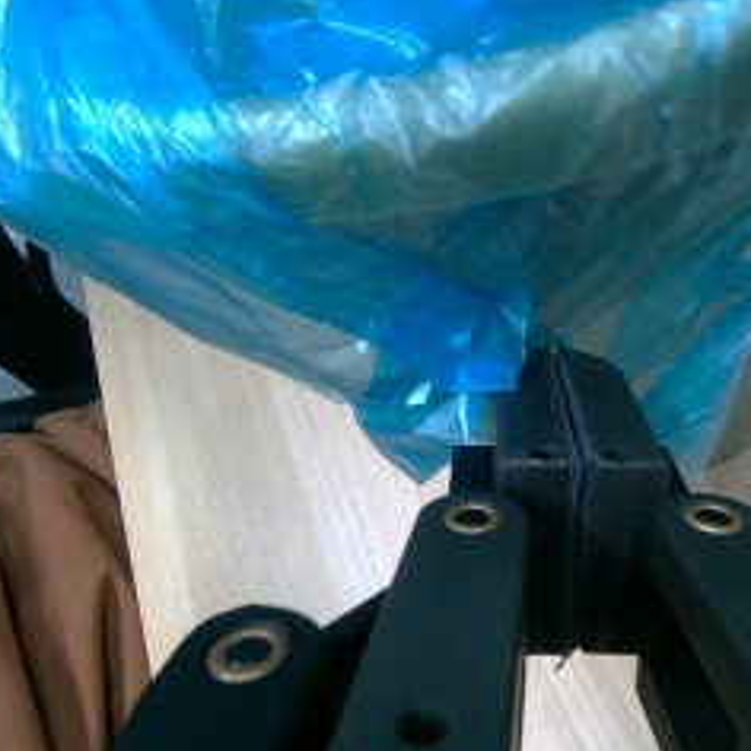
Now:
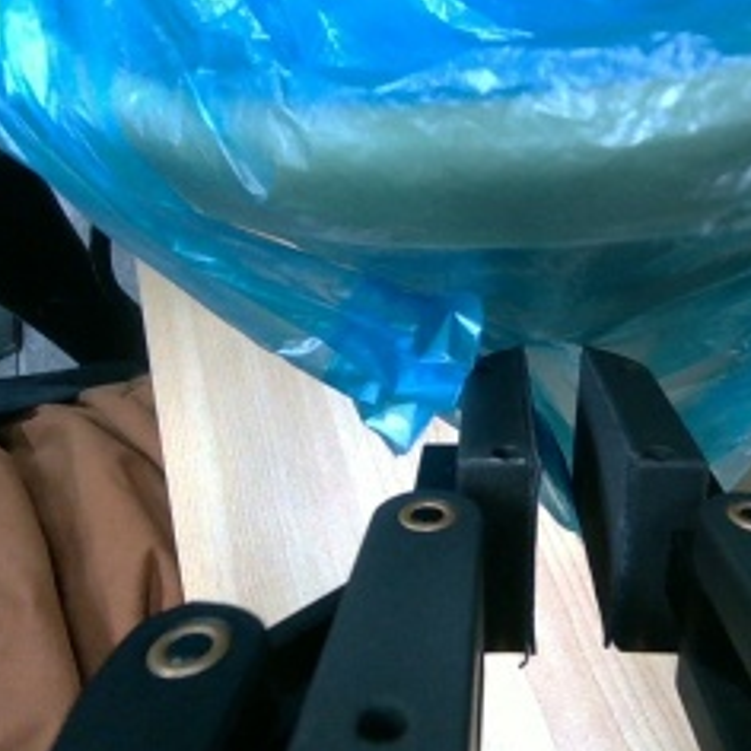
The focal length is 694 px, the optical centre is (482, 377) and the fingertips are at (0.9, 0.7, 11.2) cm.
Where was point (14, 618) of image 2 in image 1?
out of view
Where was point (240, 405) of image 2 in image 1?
[191, 423]
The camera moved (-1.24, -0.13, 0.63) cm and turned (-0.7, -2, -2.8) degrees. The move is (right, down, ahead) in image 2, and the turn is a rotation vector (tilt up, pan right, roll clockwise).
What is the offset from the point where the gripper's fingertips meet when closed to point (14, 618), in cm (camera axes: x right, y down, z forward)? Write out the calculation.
Match in image 1: out of view, so can't triangulate
Depth by eye ≈ 26.6 cm
Right of the camera ≈ -18.1 cm
Down from the camera ≈ 9.3 cm
Offset = (right, down, depth) − fingertips = (-18.1, 9.3, 26.6) − (0.9, 0.7, 11.2) = (-19.0, 8.6, 15.4) cm
Between the fingers? no
